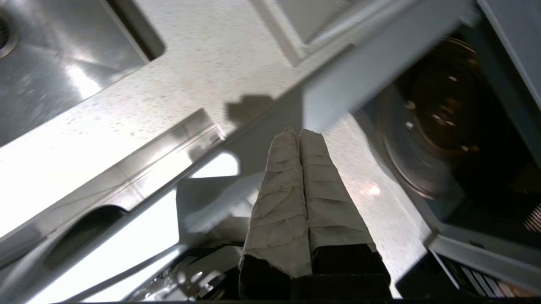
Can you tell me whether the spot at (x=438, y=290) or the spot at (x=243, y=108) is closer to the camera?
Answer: the spot at (x=243, y=108)
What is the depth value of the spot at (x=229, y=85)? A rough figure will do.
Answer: about 46 centimetres
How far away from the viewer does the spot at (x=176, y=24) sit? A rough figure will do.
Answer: about 44 centimetres
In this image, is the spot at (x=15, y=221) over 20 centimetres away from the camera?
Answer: yes
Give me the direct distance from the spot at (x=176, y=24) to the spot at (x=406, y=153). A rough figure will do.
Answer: about 42 centimetres
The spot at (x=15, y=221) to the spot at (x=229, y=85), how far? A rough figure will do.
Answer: about 36 centimetres
